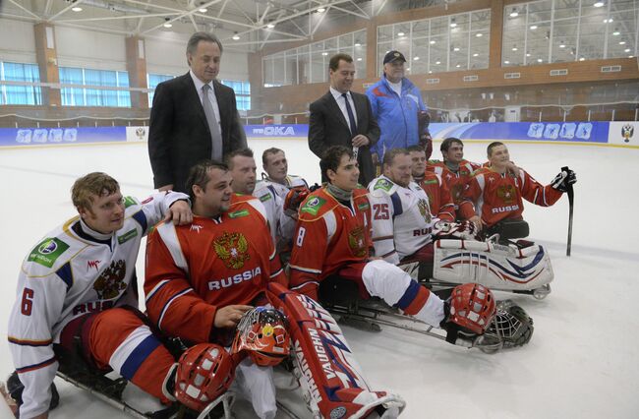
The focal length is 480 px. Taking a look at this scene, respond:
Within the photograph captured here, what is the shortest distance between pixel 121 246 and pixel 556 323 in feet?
7.97

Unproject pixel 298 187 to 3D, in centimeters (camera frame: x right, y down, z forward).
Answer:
(-14, -15, 314)

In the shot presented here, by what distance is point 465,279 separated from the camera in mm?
2889

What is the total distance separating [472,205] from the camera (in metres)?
3.93

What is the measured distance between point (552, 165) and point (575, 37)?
1326cm

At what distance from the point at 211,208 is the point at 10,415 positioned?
1.18 metres

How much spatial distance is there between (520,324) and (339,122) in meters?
1.93

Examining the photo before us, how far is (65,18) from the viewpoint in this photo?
2248 cm

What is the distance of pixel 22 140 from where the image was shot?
16266mm

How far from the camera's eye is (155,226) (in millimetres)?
2041

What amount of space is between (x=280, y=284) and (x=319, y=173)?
284 inches

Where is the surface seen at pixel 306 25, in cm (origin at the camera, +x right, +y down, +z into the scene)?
(-77, -1073, 2769)

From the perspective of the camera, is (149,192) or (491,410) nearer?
(491,410)

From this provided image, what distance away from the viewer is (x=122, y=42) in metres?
25.1

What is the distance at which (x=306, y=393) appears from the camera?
1671mm

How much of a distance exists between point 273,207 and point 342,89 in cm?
114

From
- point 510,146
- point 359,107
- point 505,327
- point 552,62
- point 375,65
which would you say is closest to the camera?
point 505,327

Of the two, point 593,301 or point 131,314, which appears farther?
point 593,301

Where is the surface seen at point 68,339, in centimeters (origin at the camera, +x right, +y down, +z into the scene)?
(-99, 52, 188)

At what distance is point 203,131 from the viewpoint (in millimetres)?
2816

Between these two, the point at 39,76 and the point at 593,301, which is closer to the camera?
the point at 593,301

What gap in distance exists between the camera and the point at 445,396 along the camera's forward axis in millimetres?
2062

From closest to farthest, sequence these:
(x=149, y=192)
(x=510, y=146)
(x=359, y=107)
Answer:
(x=359, y=107)
(x=149, y=192)
(x=510, y=146)
